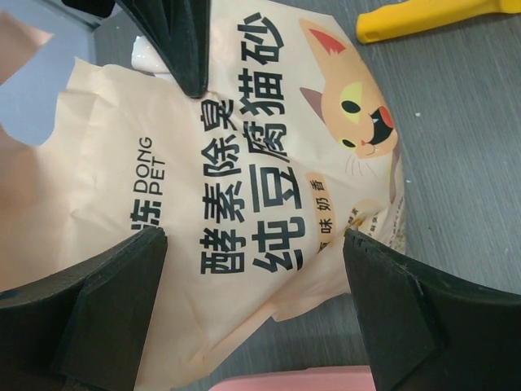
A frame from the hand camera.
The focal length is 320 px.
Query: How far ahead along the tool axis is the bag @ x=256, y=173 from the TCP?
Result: ~28 millimeters
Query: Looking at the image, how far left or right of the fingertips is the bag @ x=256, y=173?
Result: 1 millimeter to the right
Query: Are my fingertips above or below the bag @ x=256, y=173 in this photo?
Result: below
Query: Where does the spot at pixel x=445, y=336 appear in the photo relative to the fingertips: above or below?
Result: below
